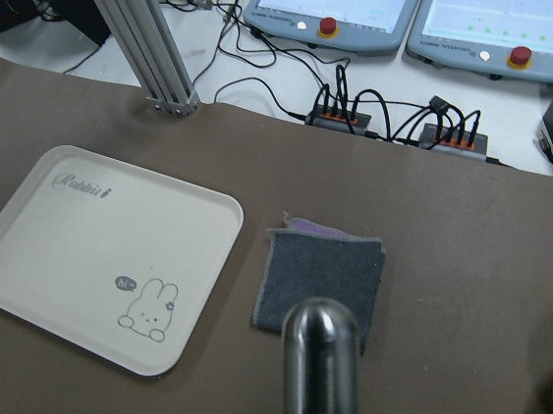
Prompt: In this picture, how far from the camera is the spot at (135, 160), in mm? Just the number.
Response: 615

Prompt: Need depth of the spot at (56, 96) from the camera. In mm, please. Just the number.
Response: 693

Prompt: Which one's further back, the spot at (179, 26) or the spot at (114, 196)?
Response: spot at (179, 26)

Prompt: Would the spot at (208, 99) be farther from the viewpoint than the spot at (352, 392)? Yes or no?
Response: yes

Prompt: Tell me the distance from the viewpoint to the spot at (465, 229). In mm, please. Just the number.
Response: 512

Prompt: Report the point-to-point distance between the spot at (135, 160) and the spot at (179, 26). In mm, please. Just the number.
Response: 398

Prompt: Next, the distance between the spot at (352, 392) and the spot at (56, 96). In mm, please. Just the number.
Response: 705

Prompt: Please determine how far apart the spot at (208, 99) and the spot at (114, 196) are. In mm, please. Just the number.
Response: 275

